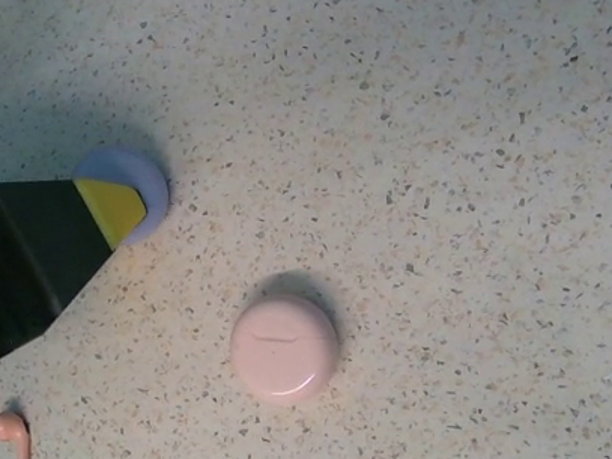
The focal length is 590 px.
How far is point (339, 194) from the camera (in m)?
0.267
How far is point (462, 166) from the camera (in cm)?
24.4
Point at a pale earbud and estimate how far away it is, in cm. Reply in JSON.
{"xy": [11, 426], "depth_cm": 33.6}
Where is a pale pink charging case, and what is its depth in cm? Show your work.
Location: (284, 345)
Endpoints: (236, 373), (332, 325)
Span in pixels = √((332 - 236)² + (373 - 325)²) = 107 px
Real span ≈ 4.8 cm
Distance from the camera = focal length × real span / span in pixels = 590 × 4.8 / 107 = 26.5 cm
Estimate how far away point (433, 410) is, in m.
0.246
